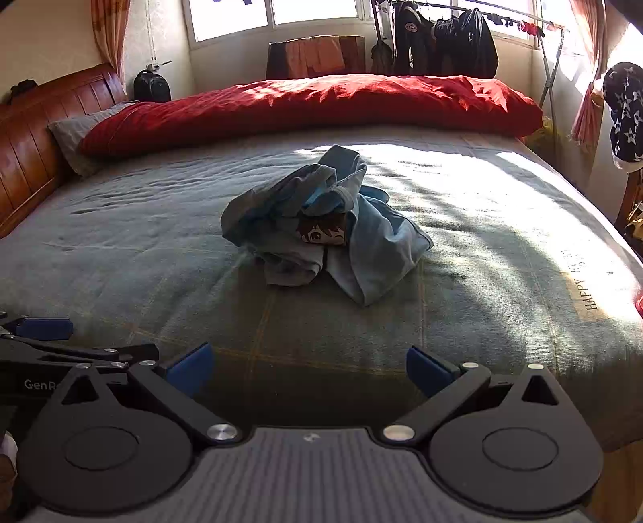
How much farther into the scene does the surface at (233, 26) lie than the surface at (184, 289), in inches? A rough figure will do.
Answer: 61
